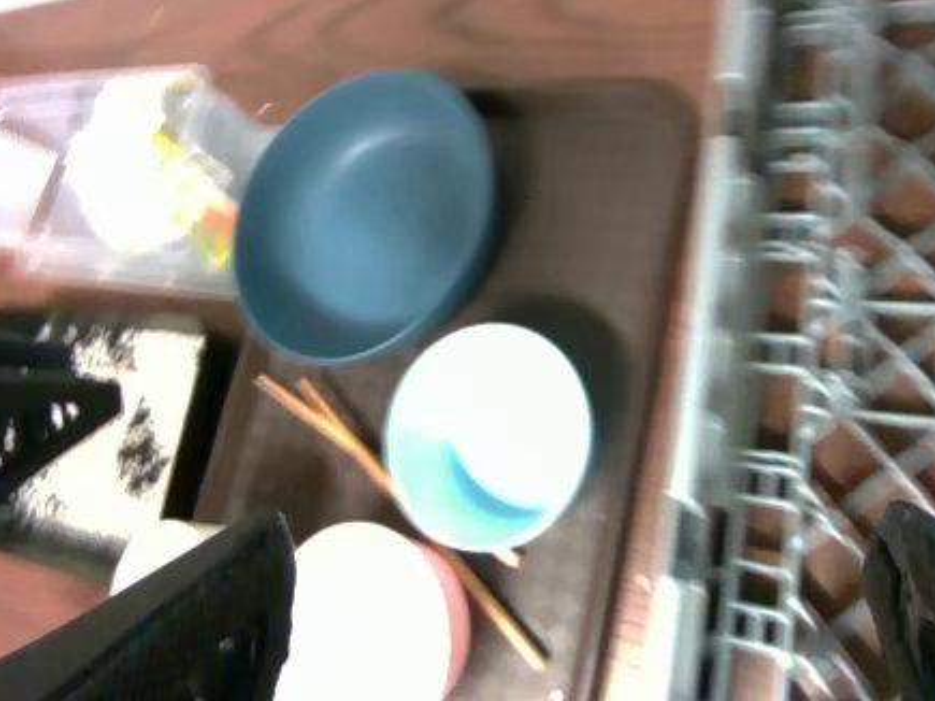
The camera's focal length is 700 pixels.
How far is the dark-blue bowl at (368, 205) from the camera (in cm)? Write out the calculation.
Physical size ≈ 19.3 cm
Edges: (365, 76), (365, 355)
Size in the image = 355 - 76 = 279 px
Distance from the camera = focal length · physical size / size in the image = 700 · 19.3 / 279 = 48.4 cm
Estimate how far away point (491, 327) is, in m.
0.405
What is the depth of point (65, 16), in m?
0.753
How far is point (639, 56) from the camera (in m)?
0.458
